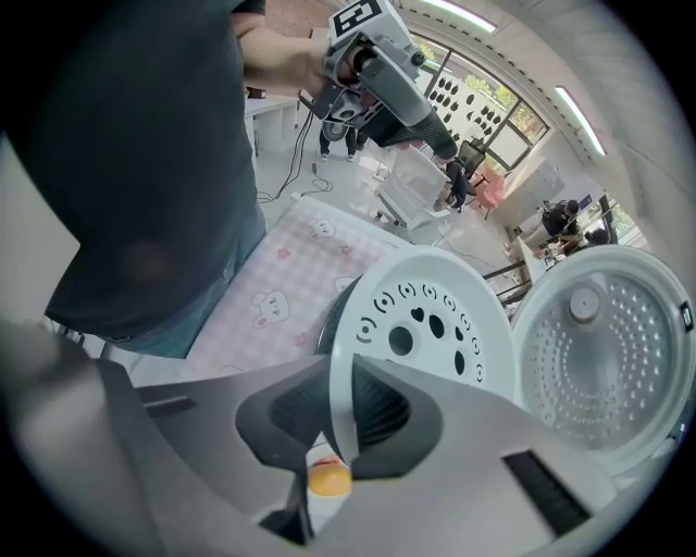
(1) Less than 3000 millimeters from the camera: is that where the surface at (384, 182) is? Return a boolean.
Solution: true
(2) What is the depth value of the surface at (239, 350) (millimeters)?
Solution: roughly 290 millimeters
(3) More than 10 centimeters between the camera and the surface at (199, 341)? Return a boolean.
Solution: true
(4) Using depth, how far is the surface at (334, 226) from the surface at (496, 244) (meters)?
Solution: roughly 3.429 meters
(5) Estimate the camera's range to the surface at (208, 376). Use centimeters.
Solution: roughly 24.7 centimeters
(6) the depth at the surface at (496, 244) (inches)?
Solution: roughly 94.5 inches
